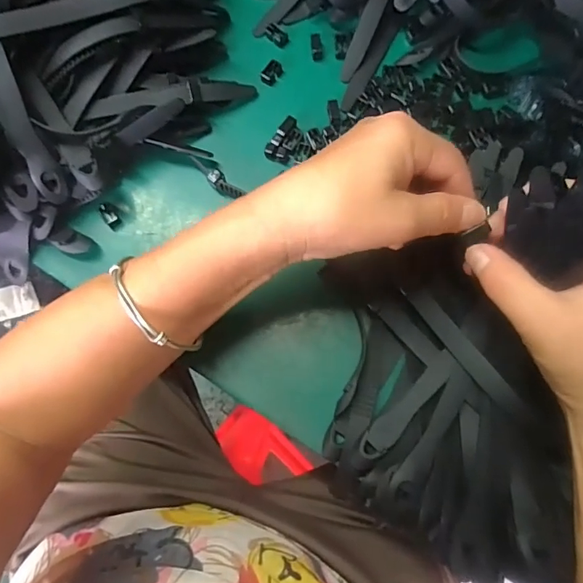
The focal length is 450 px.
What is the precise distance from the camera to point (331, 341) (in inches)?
11.67

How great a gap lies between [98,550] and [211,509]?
10.4 centimetres

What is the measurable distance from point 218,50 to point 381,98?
0.420 ft

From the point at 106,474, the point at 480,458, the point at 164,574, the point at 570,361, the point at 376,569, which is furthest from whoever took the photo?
the point at 106,474

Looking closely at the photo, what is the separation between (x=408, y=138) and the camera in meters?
0.21

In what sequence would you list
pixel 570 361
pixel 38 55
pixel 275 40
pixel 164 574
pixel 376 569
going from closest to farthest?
1. pixel 570 361
2. pixel 38 55
3. pixel 164 574
4. pixel 275 40
5. pixel 376 569

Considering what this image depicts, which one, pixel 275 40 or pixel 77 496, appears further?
pixel 77 496

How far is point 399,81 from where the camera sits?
329 mm

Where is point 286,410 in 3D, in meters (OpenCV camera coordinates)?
(-0.003, 0.075, 0.288)

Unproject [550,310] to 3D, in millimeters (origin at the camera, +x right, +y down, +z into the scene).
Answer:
(124, 9, 217)

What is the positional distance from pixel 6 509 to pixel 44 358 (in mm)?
72

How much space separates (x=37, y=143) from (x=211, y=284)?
159 mm

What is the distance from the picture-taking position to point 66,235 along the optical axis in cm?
31.2

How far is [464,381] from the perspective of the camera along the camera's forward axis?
26.5 cm

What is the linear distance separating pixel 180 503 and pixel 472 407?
297 millimetres

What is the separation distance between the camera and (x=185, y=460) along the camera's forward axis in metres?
0.46

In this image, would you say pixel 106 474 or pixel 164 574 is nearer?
pixel 164 574

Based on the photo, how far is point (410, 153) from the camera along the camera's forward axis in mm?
216

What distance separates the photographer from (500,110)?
0.32m

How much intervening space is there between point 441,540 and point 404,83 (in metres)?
0.30

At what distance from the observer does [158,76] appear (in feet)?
1.04

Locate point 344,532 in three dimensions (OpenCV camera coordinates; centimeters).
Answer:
(4.8, 22.1, 41.6)

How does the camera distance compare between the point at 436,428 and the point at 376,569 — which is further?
the point at 376,569
